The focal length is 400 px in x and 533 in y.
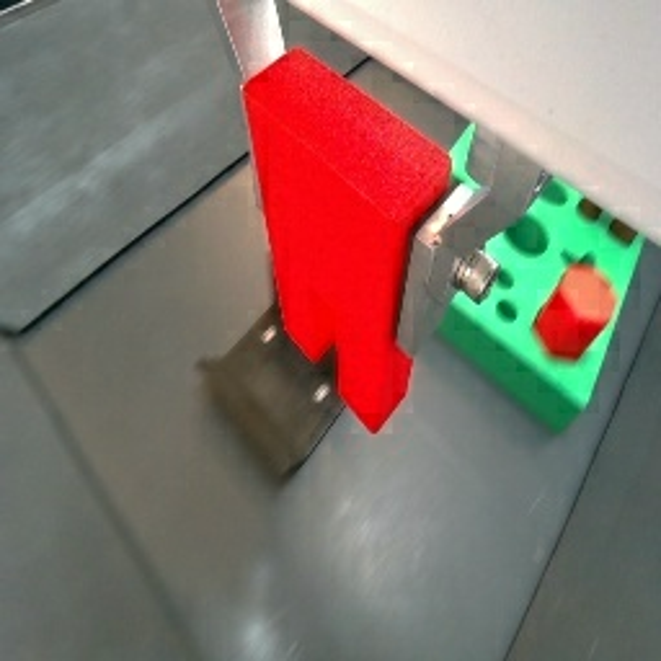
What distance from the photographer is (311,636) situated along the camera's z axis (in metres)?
0.330

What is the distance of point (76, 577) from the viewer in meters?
0.302

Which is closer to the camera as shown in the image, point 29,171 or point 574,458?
point 574,458

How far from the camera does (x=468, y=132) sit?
0.525 meters

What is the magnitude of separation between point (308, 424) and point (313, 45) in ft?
1.495

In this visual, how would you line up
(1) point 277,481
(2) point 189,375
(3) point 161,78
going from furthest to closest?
1. (3) point 161,78
2. (2) point 189,375
3. (1) point 277,481

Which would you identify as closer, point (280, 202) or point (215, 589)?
point (280, 202)

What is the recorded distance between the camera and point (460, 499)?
38.1 cm

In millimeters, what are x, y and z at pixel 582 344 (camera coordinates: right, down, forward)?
(240, 10, 370)

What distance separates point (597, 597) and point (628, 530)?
60 millimetres

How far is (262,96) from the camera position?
0.126 m

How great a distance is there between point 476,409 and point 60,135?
0.507 m

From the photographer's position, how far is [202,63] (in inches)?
20.74

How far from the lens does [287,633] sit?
33.0cm

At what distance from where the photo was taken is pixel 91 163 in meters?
0.460

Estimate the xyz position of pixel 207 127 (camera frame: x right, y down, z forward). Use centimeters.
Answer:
(-15.2, -20.1, 53.0)

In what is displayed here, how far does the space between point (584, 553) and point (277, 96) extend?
0.391m

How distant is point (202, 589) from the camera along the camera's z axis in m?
0.341

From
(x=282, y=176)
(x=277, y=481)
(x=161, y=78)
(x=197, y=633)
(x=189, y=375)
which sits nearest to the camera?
(x=282, y=176)

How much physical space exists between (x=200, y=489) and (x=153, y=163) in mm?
306

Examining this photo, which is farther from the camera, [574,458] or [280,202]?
[574,458]

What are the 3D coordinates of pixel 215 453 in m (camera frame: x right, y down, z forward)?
(-0.104, 0.089, 0.390)

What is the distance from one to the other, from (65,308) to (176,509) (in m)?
0.226
